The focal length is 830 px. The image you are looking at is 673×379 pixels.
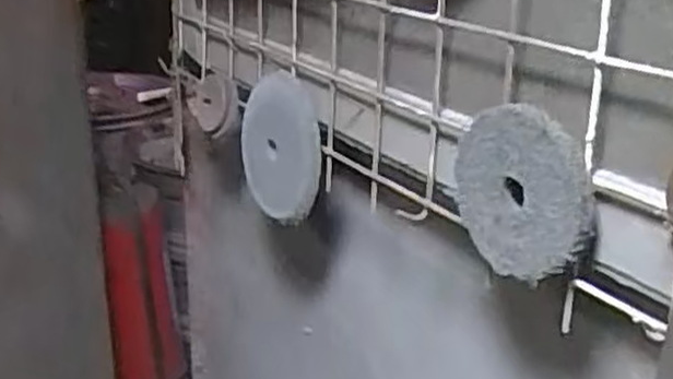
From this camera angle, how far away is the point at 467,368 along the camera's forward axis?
1.848 ft

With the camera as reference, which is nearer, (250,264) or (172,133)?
(250,264)

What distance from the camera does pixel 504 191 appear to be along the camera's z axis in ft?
1.362

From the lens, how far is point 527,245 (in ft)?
1.334

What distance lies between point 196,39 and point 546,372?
1.384ft

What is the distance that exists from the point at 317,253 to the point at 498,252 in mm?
298

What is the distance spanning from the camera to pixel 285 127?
589 millimetres

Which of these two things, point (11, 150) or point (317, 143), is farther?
point (11, 150)

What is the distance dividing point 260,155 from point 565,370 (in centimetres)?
25.6

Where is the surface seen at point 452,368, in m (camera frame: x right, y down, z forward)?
(0.078, 0.121, 0.574)

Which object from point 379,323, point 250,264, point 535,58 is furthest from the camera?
point 250,264

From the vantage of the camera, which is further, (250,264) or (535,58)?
(250,264)

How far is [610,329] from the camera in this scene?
45.4 cm

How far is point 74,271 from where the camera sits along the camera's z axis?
127.6 cm

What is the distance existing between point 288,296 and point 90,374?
2.158 ft

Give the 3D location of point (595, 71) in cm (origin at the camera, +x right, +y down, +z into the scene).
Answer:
(11.3, -5.2, 37.0)

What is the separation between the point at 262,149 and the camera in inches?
23.85

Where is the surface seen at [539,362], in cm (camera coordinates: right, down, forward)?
(11.9, 10.2, 50.7)

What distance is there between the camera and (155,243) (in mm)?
1437

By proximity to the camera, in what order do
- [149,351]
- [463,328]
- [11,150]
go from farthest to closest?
[149,351] > [11,150] > [463,328]

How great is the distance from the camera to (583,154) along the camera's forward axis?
0.378 m

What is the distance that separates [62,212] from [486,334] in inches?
34.81

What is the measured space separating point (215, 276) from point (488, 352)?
1.239 feet
